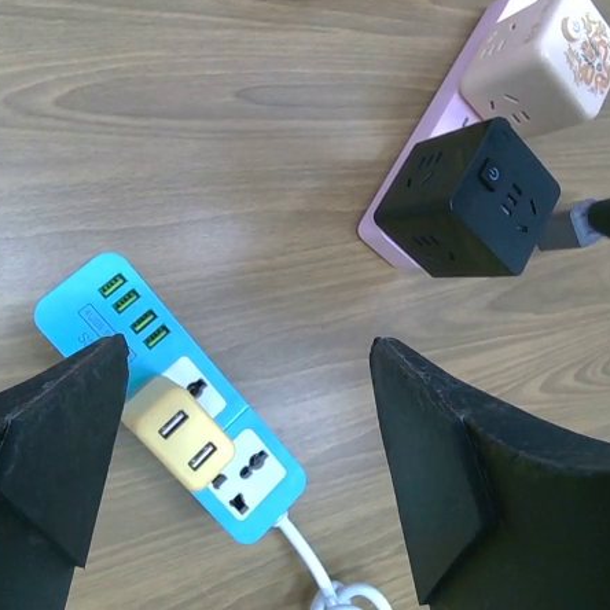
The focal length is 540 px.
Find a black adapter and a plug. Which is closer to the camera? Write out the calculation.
Black adapter: pixel (469, 204), depth ~ 24.7 cm
Plug: pixel (543, 73), depth ~ 27.3 cm
Depths: 24.7 < 27.3
Closer to the camera: black adapter
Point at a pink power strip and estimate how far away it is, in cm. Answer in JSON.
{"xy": [448, 114], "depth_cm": 31.8}
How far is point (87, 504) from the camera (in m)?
0.118
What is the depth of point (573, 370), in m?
0.395
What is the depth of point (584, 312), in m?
0.401
